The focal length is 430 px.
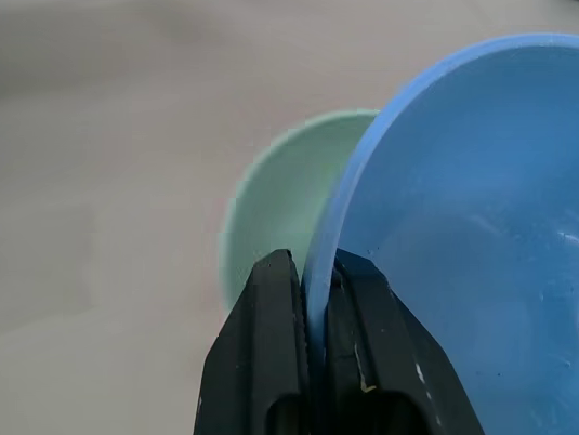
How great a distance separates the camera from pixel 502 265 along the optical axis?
0.458 ft

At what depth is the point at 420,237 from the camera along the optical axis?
129 millimetres

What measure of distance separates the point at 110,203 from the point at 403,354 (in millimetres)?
202

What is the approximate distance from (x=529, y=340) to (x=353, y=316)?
9.9 centimetres

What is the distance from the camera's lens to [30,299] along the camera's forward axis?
0.656 ft

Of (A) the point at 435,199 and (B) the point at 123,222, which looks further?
(B) the point at 123,222

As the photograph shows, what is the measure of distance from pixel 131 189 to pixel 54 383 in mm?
103

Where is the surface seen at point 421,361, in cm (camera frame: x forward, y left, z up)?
(6.3, -1.9, -2.1)

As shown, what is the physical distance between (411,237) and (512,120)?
0.137ft

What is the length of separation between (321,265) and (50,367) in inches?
6.83

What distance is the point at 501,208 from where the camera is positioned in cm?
13.8

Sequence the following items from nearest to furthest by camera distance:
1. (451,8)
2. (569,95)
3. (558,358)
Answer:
(569,95) < (558,358) < (451,8)

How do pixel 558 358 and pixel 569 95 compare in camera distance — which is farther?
pixel 558 358

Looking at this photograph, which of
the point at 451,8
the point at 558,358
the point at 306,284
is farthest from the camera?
the point at 451,8

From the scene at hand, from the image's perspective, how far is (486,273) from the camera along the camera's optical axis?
5.43 inches

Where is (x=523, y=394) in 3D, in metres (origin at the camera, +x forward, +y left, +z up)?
(0.134, -0.072, -0.054)

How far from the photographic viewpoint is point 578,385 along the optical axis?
137 mm

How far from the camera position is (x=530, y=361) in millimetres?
138

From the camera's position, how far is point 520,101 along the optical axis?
111mm

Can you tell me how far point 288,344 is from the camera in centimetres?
6.2

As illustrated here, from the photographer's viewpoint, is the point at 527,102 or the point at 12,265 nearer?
the point at 527,102

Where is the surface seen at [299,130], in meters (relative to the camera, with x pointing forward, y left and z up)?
(0.156, -0.003, 0.032)

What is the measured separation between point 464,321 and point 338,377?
8.7cm
